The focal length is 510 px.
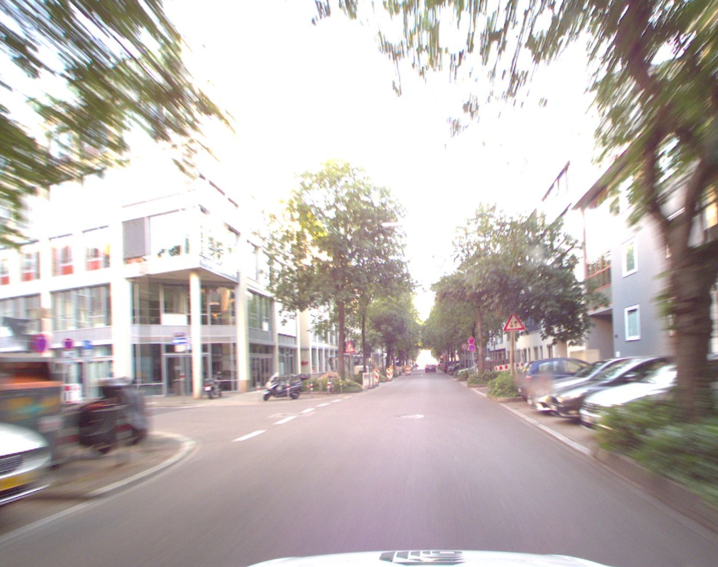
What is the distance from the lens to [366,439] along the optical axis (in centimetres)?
958

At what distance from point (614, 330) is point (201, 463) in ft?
82.4

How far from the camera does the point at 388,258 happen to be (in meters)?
28.0

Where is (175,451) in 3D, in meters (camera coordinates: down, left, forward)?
(3.10, 3.36, 9.43)

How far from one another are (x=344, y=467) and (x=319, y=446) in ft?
6.91

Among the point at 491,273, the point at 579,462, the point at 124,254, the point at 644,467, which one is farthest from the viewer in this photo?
the point at 124,254

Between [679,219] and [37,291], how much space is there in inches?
1386

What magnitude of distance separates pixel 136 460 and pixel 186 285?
895 inches

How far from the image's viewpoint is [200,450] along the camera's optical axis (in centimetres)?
966

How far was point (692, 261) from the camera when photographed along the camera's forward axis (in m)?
6.12

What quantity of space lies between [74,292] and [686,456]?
33.0 metres

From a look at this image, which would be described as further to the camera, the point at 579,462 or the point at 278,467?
the point at 278,467

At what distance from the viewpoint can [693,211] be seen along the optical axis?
6000mm

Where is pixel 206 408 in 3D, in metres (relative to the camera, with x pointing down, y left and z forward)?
(4.99, 5.98, 20.49)

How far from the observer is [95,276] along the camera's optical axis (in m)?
30.2

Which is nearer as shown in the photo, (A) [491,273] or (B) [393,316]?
(A) [491,273]

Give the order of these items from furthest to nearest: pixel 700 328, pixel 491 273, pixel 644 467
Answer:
pixel 491 273
pixel 700 328
pixel 644 467

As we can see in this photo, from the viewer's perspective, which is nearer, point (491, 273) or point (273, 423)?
point (273, 423)

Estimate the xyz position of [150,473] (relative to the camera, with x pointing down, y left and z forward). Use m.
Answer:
(2.81, 3.06, 7.58)

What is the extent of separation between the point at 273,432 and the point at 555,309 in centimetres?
1078

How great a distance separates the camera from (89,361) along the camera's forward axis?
2678 centimetres

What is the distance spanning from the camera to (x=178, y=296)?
99.8ft

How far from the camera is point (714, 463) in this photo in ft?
16.1
